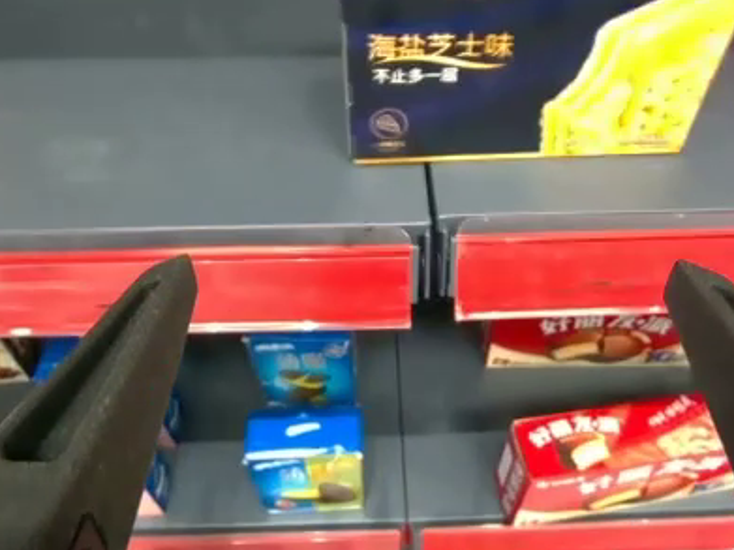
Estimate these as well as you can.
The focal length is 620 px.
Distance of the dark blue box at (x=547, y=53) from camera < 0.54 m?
yes
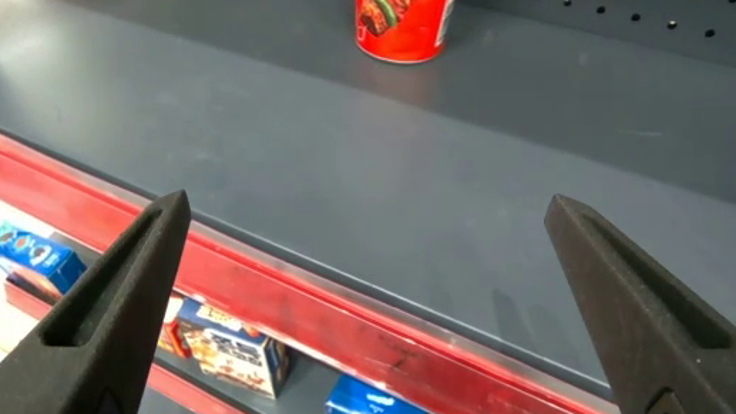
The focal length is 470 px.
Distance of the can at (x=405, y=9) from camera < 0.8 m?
yes
